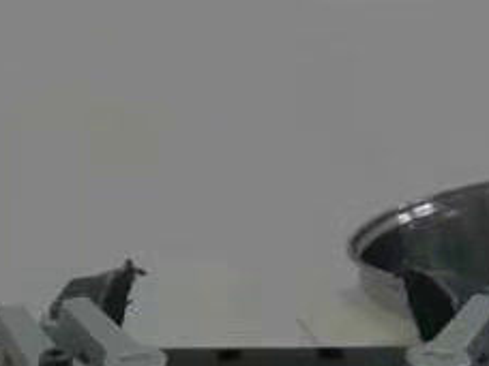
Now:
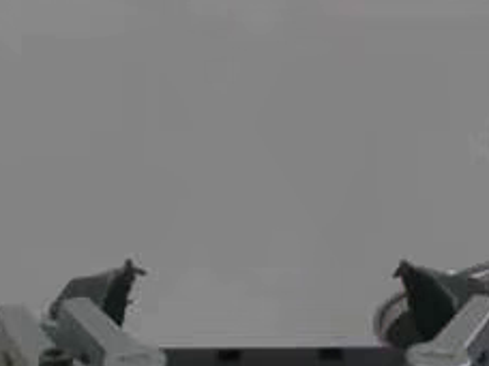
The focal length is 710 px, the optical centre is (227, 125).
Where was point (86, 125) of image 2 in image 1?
[52, 71]
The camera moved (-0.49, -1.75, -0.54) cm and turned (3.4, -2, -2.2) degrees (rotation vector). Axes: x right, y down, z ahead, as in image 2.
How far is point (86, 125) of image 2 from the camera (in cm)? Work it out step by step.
In image 1: (52, 71)
Lens distortion: small
Without the rotation = (52, 71) rotated by (-3.4, 2, 2.2) degrees = (80, 107)
Parallax in y = 107 - 125 = -18 px
Pixels from centre = 107 - 125 = -18 px
Depth = (focal length * move down - pixels from centre * move ahead) / parallax = (710 * (-1.75) - (-18) * (-0.54)) / (-18) = (-1242.5 - 9.72) / (-18) = -1252.22 / (-18) = 69.6 cm
